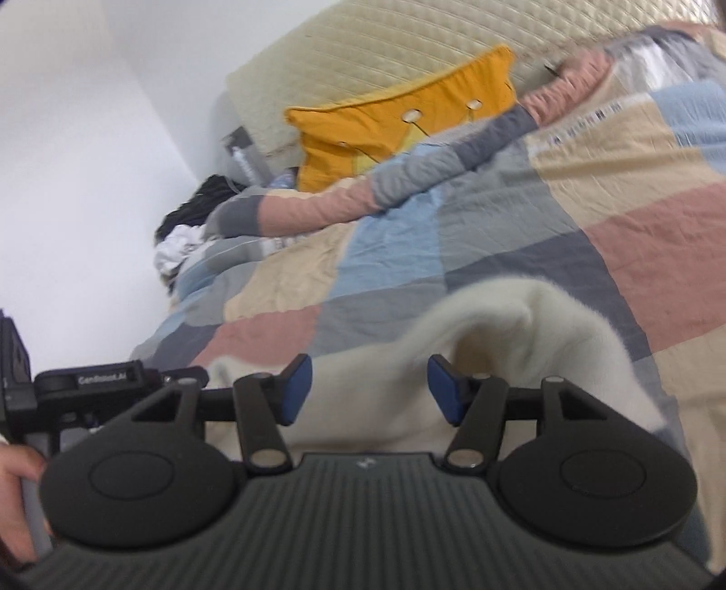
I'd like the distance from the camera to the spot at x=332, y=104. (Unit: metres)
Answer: Estimated at 0.899 metres.
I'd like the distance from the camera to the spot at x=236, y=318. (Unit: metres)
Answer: Estimated at 0.553 metres.
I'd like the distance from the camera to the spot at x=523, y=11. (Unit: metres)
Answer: Estimated at 0.640 metres.
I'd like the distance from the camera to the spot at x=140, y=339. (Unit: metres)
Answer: Estimated at 1.042 metres.
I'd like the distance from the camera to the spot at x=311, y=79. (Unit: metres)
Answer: Estimated at 0.937 metres.
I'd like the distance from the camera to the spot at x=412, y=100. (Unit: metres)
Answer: Estimated at 0.786 metres.
